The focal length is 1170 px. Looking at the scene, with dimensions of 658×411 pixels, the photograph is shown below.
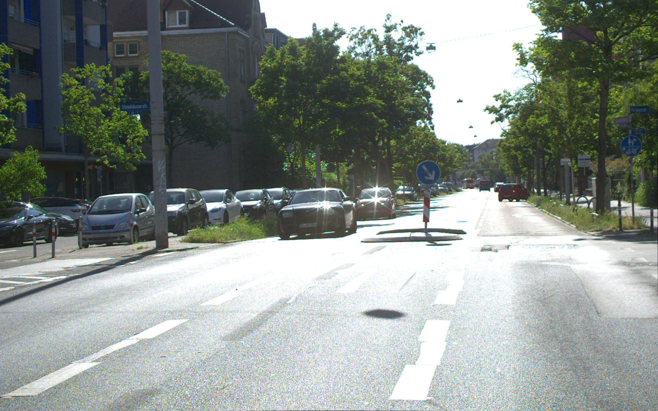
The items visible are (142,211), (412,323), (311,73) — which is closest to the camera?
(412,323)

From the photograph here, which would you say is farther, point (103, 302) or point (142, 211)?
point (142, 211)

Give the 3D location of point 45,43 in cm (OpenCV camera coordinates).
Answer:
(-1512, -843, 6305)

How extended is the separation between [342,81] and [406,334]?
128ft

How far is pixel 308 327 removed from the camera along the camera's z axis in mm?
12028

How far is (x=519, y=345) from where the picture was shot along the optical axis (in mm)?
10962

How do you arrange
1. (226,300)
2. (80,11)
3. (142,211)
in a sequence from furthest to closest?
1. (80,11)
2. (142,211)
3. (226,300)

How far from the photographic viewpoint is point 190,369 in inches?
380

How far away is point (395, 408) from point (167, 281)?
10707mm

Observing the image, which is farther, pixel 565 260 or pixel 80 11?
pixel 80 11

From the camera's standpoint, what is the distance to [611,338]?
37.2ft

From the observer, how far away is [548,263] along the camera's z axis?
19965 mm

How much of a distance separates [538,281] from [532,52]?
20040 millimetres

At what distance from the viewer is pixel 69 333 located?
1239 cm

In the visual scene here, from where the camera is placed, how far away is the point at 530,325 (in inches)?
487

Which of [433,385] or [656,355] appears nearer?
[433,385]

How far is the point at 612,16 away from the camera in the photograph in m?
34.6

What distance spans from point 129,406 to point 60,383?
4.34 feet

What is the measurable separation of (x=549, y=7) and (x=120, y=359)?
29.8 metres

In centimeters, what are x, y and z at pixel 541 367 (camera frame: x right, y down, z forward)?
(177, 136, 967)

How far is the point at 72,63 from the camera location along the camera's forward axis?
7042 centimetres

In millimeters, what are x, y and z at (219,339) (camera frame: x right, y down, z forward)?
(-1023, 1319, 11242)

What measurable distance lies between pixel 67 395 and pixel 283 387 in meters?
1.59
